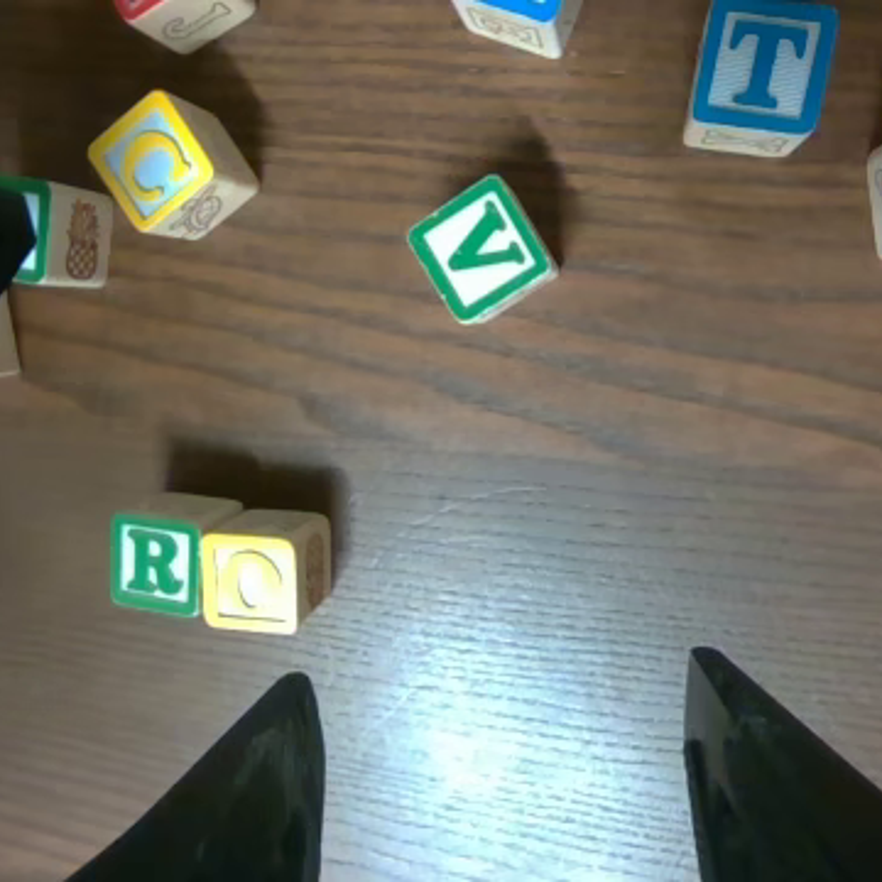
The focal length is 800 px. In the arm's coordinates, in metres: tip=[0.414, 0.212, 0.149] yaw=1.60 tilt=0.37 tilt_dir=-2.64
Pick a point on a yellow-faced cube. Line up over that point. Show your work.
Yellow-faced cube: at (170, 160)
Where the gripper would land: (569, 501)
Gap right in the picture ≈ -0.111 m
Gap up in the picture ≈ 0.099 m
Picture right, in the arm's axes = (cos(yaw), sin(yaw)) = (cos(1.60), sin(1.60)) = (-0.029, 1.000)
Picture up, in the arm's axes = (-sin(yaw), cos(yaw)) = (-1.000, -0.029)
Move = gap right × picture right + gap up × picture up = -0.111 × (-0.029, 1.000) + 0.099 × (-1.000, -0.029) = (-0.096, -0.114) m
Goal = tip + move = (0.414, 0.212) + (-0.096, -0.114) = (0.318, 0.098) m
Length of the move = √((-0.096)² + (-0.114)²) = 0.149 m
Lined up already (within 0.02 m)? 0.149 ≥ 0.02, so no
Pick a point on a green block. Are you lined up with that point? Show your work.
Green block: at (478, 246)
Where the gripper would land: (569, 501)
Gap right in the picture ≈ -0.023 m
Gap up in the picture ≈ 0.074 m
Picture right, in the arm's axes = (cos(yaw), sin(yaw)) = (cos(1.60), sin(1.60)) = (-0.029, 1.000)
Picture up, in the arm's axes = (-sin(yaw), cos(yaw)) = (-1.000, -0.029)
Move = gap right × picture right + gap up × picture up = -0.023 × (-0.029, 1.000) + 0.074 × (-1.000, -0.029) = (-0.073, -0.025) m
Goal = tip + move = (0.414, 0.212) + (-0.073, -0.025) = (0.341, 0.187) m
Length of the move = √((-0.073)² + (-0.025)²) = 0.077 m
Lined up (within 0.02 m)? 0.077 ≥ 0.02, so no
